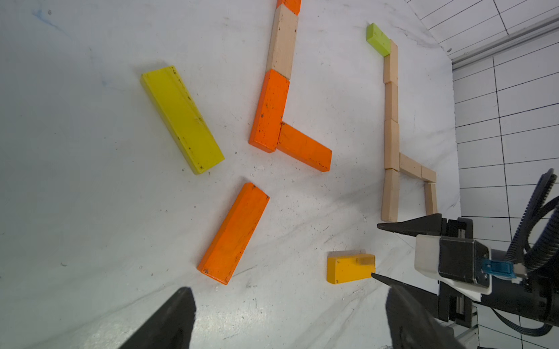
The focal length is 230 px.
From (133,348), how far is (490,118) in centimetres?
93.6

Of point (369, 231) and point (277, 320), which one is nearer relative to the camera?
point (277, 320)

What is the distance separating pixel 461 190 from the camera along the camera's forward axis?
0.702m

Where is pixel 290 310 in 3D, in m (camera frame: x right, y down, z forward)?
(0.013, 0.147, 0.267)

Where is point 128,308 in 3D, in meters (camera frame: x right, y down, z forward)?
(-0.115, 0.096, 0.179)

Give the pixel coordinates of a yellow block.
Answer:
(182, 119)

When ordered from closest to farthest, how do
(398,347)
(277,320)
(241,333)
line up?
(398,347)
(241,333)
(277,320)

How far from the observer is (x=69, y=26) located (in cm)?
16.9

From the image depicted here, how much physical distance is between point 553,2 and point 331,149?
0.739 m

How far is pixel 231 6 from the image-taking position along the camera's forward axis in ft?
0.823

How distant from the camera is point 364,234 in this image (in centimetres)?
36.2

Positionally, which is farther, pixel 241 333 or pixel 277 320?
pixel 277 320

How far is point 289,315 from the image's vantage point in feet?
0.871

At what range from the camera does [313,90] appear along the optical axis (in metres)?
0.320

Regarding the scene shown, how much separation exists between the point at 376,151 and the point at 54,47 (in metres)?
0.419

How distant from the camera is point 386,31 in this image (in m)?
0.469

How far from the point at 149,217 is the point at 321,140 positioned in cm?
22.7

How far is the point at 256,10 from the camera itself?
0.893 feet
